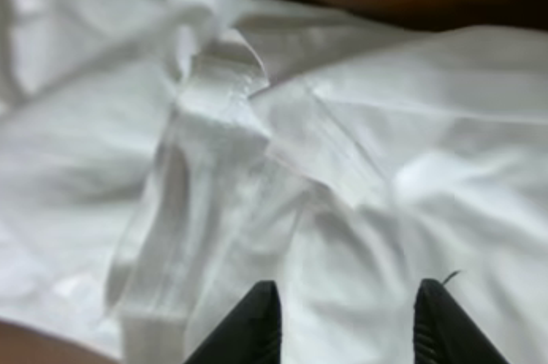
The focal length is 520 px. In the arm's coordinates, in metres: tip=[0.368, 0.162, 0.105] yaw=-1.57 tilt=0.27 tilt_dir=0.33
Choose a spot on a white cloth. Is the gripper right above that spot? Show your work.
White cloth: pixel (369, 157)
Where the gripper would land: (374, 173)
Error right in the picture ≈ -0.002 m
Error up in the picture ≈ 0.007 m
Picture right, in the arm's axes = (cos(yaw), sin(yaw)) = (cos(-1.57), sin(-1.57)) = (0.001, -1.000)
Picture up, in the arm's axes = (-sin(yaw), cos(yaw)) = (1.000, 0.001)
Move = error right × picture right + error up × picture up = -0.002 × (0.001, -1.000) + 0.007 × (1.000, 0.001) = (0.007, 0.002) m
New position = tip + move = (0.368, 0.162) + (0.007, 0.002) = (0.375, 0.164) m
Distance to move = √(0.007² + 0.002²) = 0.007 m
Lined up (within 0.02 m)? 0.007 < 0.02, so yes
